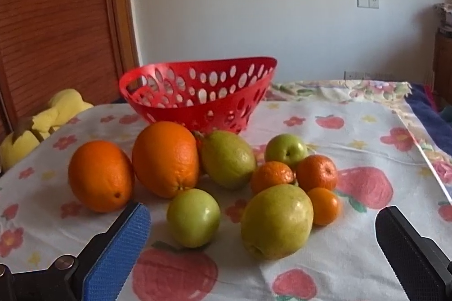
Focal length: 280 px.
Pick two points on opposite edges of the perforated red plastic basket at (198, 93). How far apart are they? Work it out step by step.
Real size ≈ 18.4 cm
Edges: (127, 103), (265, 93)
Apparent size = √((265 - 127)² + (103 - 93)²) = 138 px
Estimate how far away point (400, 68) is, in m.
2.01
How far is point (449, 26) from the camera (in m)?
1.61
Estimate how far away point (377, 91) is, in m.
1.28
